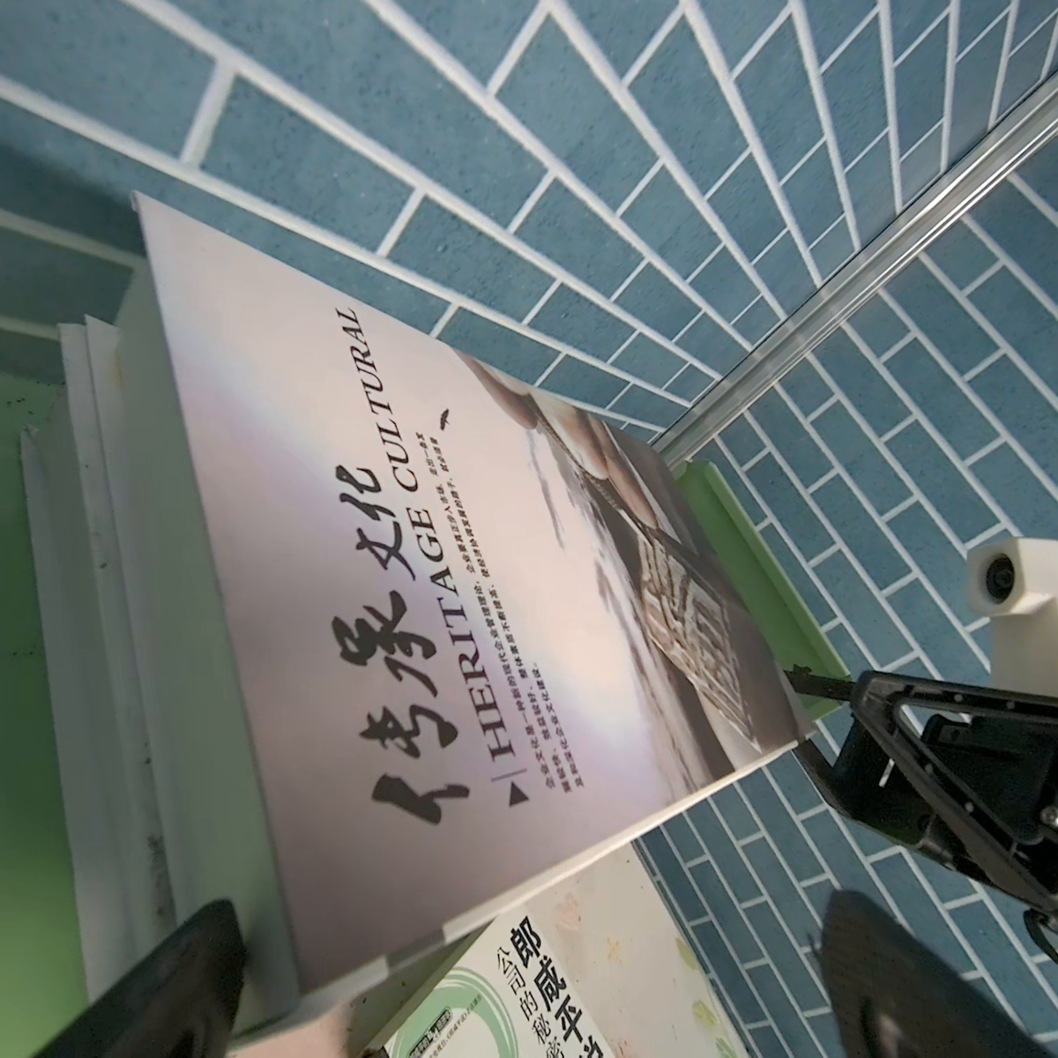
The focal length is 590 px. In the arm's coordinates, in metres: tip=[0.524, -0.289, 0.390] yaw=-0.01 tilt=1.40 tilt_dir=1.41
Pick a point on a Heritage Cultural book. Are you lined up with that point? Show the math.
Heritage Cultural book: pixel (440, 596)
Where the gripper would land if lowered straight down: (458, 958)
Error right in the picture ≈ -0.015 m
Error up in the picture ≈ 0.075 m
Picture right, in the arm's axes = (cos(yaw), sin(yaw)) = (cos(-0.01), sin(-0.01)) = (1.000, -0.010)
Picture up, in the arm's axes = (-sin(yaw), cos(yaw)) = (0.010, 1.000)
Move = error right × picture right + error up × picture up = -0.015 × (1.000, -0.010) + 0.075 × (0.010, 1.000) = (-0.014, 0.075) m
Goal = tip + move = (0.524, -0.289) + (-0.014, 0.075) = (0.510, -0.214) m
Distance to move = √((-0.014)² + 0.075²) = 0.076 m
Lined up (within 0.02 m)? 0.076 ≥ 0.02, so no
